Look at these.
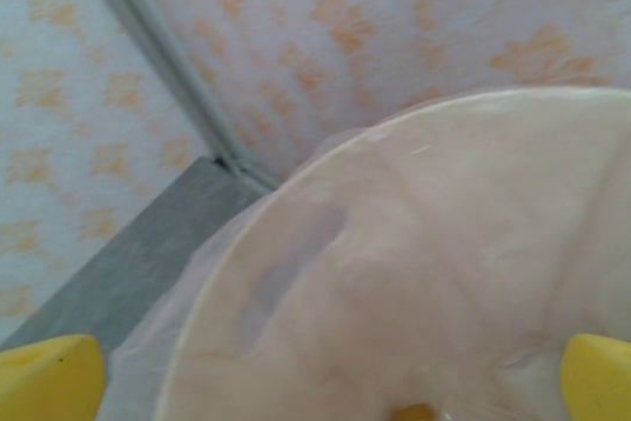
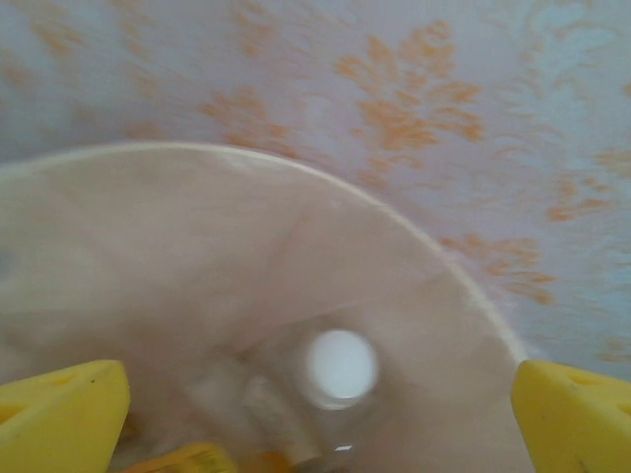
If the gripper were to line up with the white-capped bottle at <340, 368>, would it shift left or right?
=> Right.
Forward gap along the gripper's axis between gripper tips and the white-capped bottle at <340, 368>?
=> 8.1 cm.
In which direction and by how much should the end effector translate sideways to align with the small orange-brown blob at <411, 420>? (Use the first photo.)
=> 6.8 cm right.
